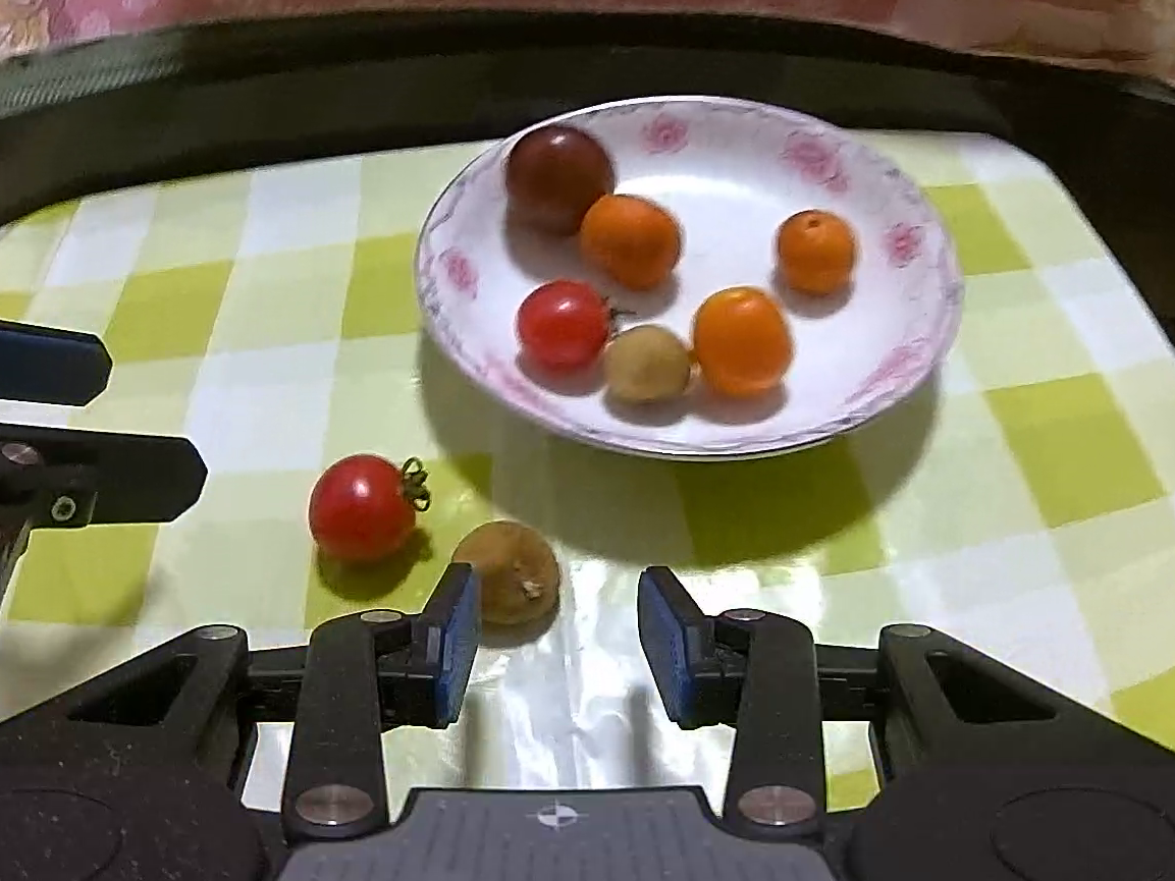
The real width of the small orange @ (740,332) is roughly 1.1 inches.
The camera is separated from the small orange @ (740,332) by 8.6 inches.
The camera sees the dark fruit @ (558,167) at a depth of 10.3 inches.
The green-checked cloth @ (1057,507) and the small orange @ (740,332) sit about 4.7 inches from each other.
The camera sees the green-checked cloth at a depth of 8.0 inches.
